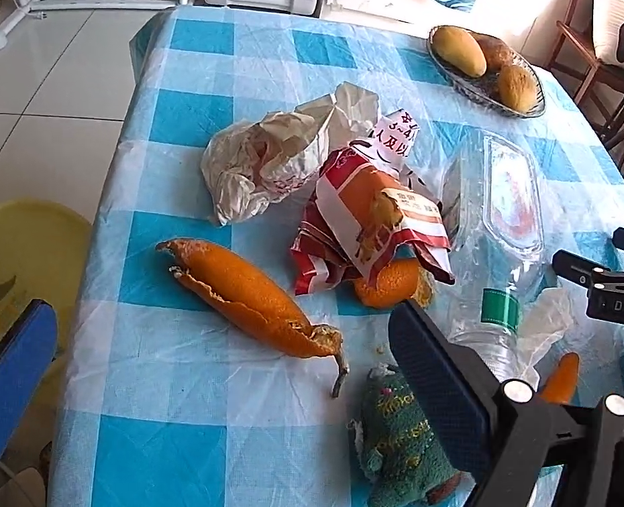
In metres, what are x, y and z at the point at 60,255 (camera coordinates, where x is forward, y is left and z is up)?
(0.462, 0.319, -0.011)

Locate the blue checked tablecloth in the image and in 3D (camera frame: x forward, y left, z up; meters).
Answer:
(196, 477), at (0.156, 0.043, -0.098)

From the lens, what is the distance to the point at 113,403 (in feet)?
0.53

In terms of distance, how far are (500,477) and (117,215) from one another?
21.6 cm

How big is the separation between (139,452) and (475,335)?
0.508ft

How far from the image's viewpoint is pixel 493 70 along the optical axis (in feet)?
1.28

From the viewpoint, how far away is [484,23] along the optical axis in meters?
1.22

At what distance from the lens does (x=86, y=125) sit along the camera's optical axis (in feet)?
2.60

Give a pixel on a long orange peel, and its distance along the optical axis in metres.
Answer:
(243, 299), 0.183 metres

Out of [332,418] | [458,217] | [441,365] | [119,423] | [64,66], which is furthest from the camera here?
[64,66]

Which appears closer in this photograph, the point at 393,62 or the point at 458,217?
the point at 458,217

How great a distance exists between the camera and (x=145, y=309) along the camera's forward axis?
18.9cm

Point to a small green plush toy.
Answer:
(401,443)

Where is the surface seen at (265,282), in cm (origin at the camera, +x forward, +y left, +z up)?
(18.9, 2.1, -1.3)

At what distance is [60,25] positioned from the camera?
38.57 inches

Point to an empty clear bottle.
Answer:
(495, 235)

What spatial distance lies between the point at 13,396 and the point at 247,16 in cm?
38.8

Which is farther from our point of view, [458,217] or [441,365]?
[458,217]

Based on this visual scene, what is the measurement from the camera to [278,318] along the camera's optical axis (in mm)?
182

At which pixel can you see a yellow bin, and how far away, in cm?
(9, 269), 44.0 cm

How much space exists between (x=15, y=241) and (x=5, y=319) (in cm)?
13.6

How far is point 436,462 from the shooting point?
153 millimetres
